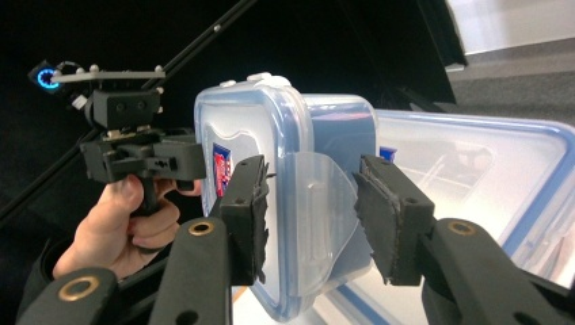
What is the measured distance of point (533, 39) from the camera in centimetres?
137.3

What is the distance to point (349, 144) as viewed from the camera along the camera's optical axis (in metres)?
0.135

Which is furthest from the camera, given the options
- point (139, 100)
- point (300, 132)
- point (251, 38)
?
point (251, 38)

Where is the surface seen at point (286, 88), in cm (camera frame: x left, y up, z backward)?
(0.0, 3.2, -12.9)

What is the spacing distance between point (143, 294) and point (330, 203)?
0.082 meters

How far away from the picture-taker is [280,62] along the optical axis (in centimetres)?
130.5

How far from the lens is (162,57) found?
1083mm

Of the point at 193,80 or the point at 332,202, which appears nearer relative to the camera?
the point at 332,202

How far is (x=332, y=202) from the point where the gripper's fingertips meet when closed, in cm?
2.4

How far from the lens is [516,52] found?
57.72 inches

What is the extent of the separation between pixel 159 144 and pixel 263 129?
97 mm

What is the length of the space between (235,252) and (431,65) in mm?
1429

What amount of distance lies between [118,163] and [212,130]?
69 millimetres

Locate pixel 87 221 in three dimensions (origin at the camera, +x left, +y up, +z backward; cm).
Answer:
(17.2, -5.1, -25.2)

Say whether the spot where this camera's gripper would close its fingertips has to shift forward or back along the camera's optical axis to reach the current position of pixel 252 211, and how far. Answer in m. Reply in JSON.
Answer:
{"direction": "back", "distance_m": 0.036}

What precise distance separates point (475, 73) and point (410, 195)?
1.907 meters

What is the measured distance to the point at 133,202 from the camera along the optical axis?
23.3cm

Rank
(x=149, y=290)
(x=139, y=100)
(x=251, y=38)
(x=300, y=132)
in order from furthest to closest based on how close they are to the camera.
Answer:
(x=251, y=38)
(x=139, y=100)
(x=300, y=132)
(x=149, y=290)

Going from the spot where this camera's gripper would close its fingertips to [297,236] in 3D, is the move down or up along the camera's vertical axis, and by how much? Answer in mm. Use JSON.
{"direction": "down", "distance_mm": 24}

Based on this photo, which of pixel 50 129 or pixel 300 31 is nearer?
pixel 50 129

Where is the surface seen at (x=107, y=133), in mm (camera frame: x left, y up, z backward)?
(154, 25, -252)

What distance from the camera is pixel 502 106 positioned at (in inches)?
54.08

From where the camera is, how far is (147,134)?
258 mm

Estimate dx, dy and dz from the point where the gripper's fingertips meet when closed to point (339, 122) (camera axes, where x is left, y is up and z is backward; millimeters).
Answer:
(-15, 24, -20)

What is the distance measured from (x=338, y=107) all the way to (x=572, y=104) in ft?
4.991

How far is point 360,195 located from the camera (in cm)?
11.3

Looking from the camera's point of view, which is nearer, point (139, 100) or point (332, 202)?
point (332, 202)
